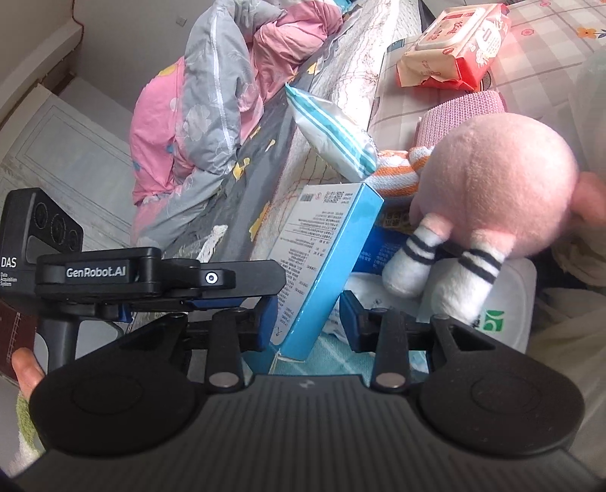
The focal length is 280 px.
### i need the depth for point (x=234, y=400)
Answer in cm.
4.9 centimetres

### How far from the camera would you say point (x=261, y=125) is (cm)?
79.6 centimetres

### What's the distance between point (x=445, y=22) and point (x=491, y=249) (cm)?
36.1 centimetres

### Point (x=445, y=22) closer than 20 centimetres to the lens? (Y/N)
N

